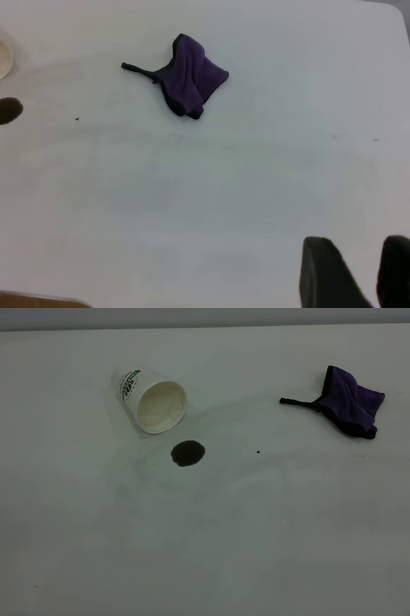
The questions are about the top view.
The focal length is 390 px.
(1) As seen in the photo, which lies farther from the camera: pixel (367, 203) or the rag near (192, 78)?
1: pixel (367, 203) 2: the rag near (192, 78)
Solution: 2
(2) What distance separates pixel (247, 175) from the camera?
1: 16.0 cm 2: 94.3 cm 3: 52.2 cm 4: 28.9 cm
Solution: 3
(3) Find the distance between pixel (254, 251) and the camera.
1: 22.0 cm 2: 100.2 cm 3: 10.3 cm 4: 47.0 cm
Solution: 4
